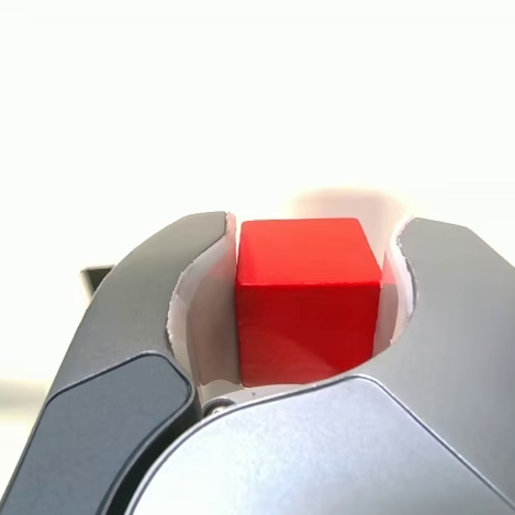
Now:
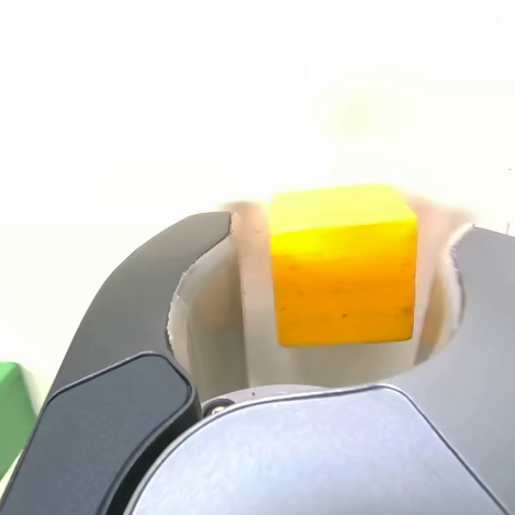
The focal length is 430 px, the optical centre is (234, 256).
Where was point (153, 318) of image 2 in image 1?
moved
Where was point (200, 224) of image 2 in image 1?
moved
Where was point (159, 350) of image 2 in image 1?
moved
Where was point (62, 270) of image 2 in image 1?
out of view
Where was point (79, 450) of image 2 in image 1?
on the gripper
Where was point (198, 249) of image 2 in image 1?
moved
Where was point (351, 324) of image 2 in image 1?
out of view
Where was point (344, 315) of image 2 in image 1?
out of view
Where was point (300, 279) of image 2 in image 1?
out of view
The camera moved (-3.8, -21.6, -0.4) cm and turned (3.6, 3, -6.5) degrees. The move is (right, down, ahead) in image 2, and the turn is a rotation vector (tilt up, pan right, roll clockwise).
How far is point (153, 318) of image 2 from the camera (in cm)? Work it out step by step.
In image 1: it moved, so can't triangulate
Depth by eye ≈ 8.0 cm
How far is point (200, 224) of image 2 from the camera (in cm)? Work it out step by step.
In image 1: it moved, so can't triangulate
Depth by eye ≈ 10.7 cm
